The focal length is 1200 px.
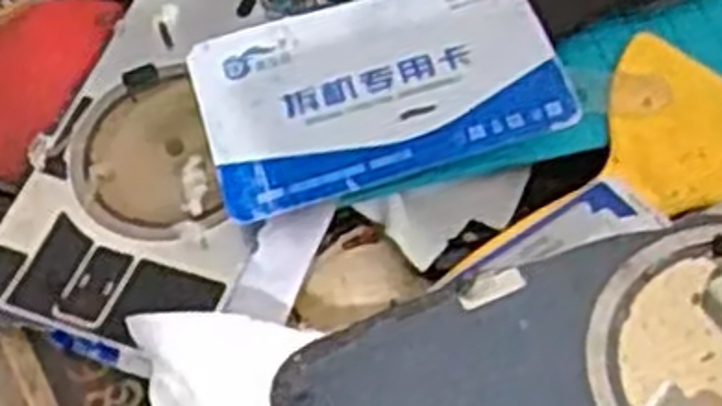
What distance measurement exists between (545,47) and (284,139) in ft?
0.226

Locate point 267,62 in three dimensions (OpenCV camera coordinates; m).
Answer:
(-0.023, -0.035, 0.300)

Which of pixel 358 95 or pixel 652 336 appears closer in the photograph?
pixel 652 336

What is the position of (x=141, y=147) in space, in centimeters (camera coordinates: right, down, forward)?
(-5.6, -1.4, 30.4)

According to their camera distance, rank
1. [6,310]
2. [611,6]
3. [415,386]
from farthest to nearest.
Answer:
[611,6], [6,310], [415,386]

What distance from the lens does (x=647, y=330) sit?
19.1cm

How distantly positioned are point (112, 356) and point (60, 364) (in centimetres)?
1.4

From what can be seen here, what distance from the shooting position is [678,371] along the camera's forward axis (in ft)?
0.614

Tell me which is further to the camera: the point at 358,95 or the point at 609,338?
the point at 358,95

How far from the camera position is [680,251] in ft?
0.655

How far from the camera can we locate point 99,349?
0.903 ft

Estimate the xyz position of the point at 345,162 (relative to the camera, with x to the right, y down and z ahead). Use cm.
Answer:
(-0.4, -1.0, 28.4)

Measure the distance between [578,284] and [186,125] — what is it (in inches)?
5.40

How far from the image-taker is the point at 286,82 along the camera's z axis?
0.296 metres

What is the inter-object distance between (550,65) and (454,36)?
25mm

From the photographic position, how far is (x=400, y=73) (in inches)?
11.64

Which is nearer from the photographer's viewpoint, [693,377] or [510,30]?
[693,377]

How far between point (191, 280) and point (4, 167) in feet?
0.205

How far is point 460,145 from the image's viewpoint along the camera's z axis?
283mm

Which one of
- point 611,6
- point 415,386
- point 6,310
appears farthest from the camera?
point 611,6

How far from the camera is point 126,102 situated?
0.311m

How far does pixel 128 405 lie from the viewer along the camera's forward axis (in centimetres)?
27.1
